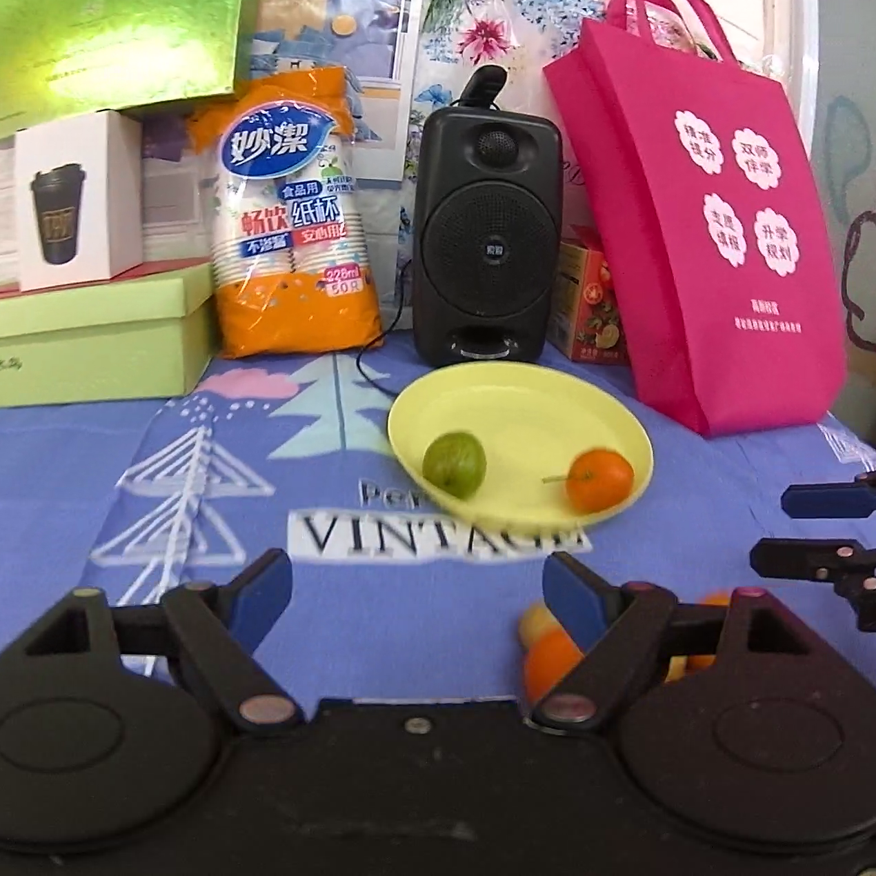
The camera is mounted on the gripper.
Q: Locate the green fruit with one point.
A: [454, 463]
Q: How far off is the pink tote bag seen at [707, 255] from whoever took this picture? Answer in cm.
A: 39
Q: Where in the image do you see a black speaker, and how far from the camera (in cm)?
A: [483, 239], 42 centimeters
